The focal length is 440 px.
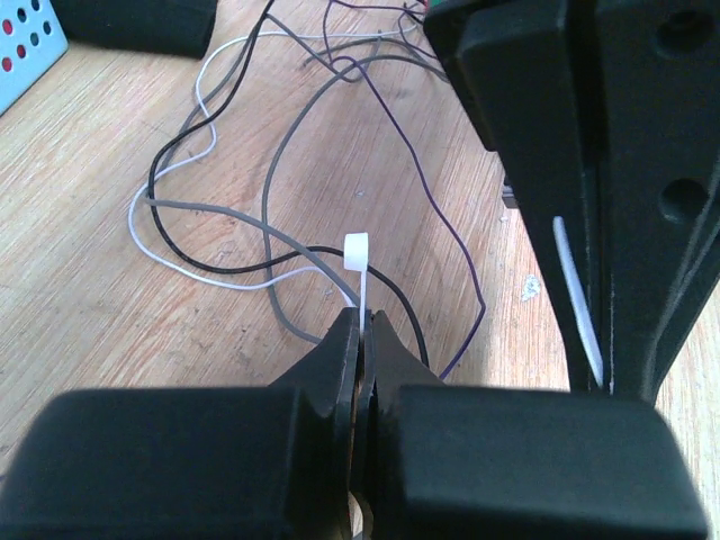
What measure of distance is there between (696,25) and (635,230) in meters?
0.040

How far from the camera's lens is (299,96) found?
0.307 meters

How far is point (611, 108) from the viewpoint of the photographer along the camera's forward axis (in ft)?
0.279

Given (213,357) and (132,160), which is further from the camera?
(132,160)

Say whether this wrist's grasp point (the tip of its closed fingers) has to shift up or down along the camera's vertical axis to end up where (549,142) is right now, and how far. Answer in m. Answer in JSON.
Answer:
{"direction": "up", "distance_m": 0.046}

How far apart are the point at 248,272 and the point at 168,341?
0.162 feet

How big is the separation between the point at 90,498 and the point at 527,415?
0.032 m

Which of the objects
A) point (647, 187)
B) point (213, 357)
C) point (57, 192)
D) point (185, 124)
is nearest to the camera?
point (647, 187)

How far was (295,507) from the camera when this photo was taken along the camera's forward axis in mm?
38

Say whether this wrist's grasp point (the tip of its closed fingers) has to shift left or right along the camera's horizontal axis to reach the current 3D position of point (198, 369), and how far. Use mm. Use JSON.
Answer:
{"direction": "left", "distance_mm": 65}

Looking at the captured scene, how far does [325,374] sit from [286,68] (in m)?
0.296

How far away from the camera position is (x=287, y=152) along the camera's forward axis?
0.900 feet

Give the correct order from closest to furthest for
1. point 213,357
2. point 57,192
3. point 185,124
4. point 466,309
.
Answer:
point 213,357, point 466,309, point 57,192, point 185,124

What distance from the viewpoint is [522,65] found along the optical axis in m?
0.087

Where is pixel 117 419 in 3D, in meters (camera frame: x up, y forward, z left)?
(-0.011, 0.033, 0.019)

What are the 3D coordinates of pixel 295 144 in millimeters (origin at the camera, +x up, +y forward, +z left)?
(80, 279, 41)

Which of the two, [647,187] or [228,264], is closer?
[647,187]

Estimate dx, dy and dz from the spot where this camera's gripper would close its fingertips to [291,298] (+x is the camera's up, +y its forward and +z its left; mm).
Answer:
(5, 66, 27)

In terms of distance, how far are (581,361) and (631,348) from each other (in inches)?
0.51

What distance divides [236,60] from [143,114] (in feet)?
0.274

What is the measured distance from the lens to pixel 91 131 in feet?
0.900

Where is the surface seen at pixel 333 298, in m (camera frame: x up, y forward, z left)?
(-0.013, 0.217, 0.013)

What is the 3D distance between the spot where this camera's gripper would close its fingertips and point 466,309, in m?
0.090

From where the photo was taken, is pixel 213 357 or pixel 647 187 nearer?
pixel 647 187

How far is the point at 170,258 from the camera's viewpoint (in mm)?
225

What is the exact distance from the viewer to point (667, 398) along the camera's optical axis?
198mm

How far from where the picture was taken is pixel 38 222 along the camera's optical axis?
233mm
